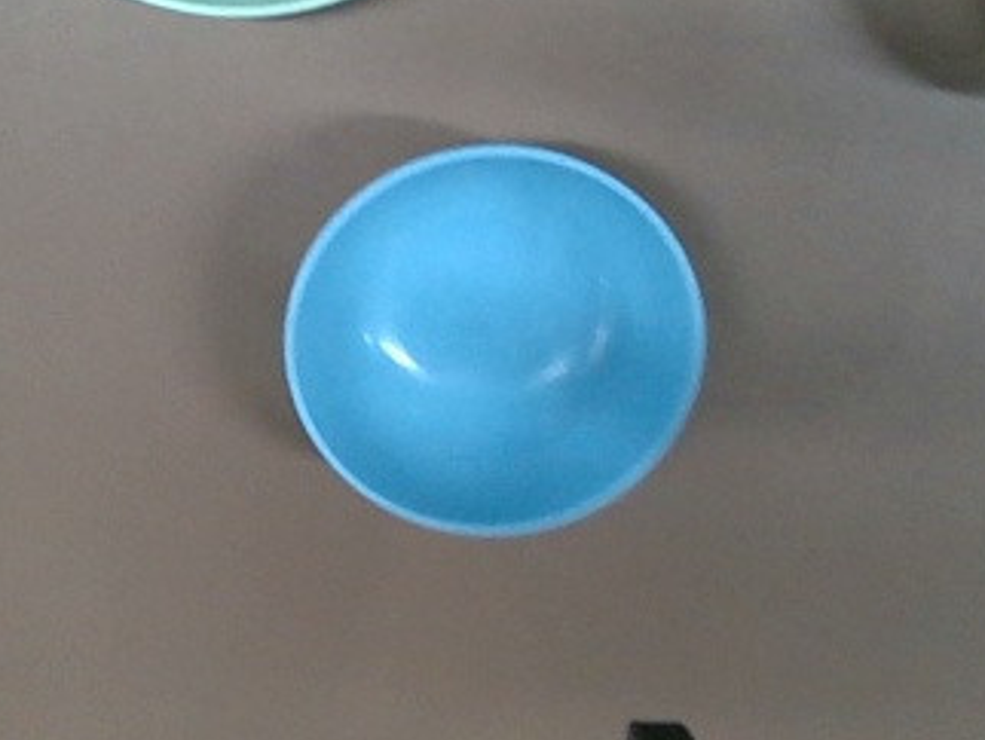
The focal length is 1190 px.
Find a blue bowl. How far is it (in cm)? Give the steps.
Position in the image: (497, 307)
Edge pixels: (351, 483), (637, 197)
Size in pixels = sqrt((637 - 351)^2 + (483 - 197)^2) = 404 px
Physical size ≈ 13.4 cm
Depth = focal length * physical size / size in pixels = 1190 * 13.4 / 404 = 39.5 cm
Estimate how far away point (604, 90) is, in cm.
41.0
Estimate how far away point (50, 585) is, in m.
0.48
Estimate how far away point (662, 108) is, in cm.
41.1
